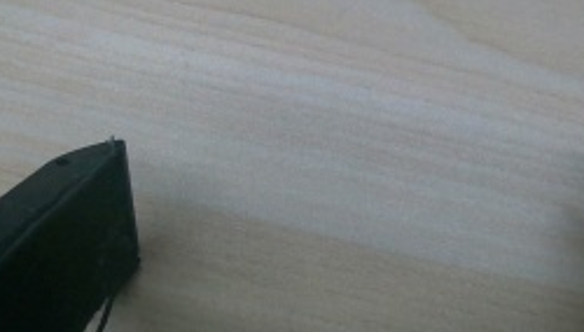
Q: What's the distance from my viewpoint to the tabletop @ (360, 22)? Measure in cm. Just the number.
A: 12.1
Q: What's the distance from my viewpoint to the point at (33, 136)? Measure in cm. Just the number.
A: 11.4
Q: What's the distance from my viewpoint to the point at (15, 157)? Measure in cm. Just the number.
A: 11.2
Q: What's the distance from my viewpoint to the point at (127, 134)? Measure in cm. Just the number.
A: 11.3
Q: What's the distance from my viewpoint to the point at (211, 122)? Measure in cm. Just the number.
A: 11.3
Q: What's the distance from my viewpoint to the point at (141, 94)? Measure in cm. Just the number.
A: 11.7
Q: Estimate the camera's range to the point at (267, 206). Measure in cm. Just the number.
A: 10.5
